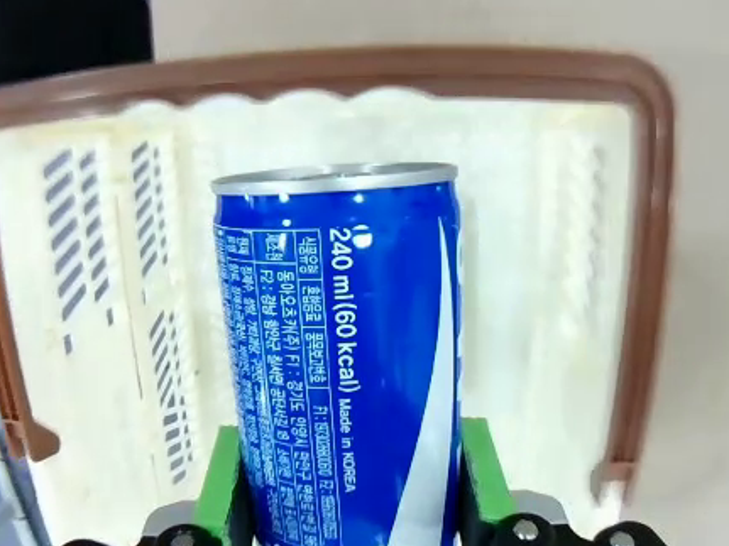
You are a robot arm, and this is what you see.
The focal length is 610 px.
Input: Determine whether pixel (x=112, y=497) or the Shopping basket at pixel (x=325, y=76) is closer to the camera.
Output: The Shopping basket at pixel (x=325, y=76)
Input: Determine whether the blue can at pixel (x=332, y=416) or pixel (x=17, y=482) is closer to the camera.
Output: The blue can at pixel (x=332, y=416)
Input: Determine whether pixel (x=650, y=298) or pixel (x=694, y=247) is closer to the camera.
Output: Pixel (x=650, y=298)
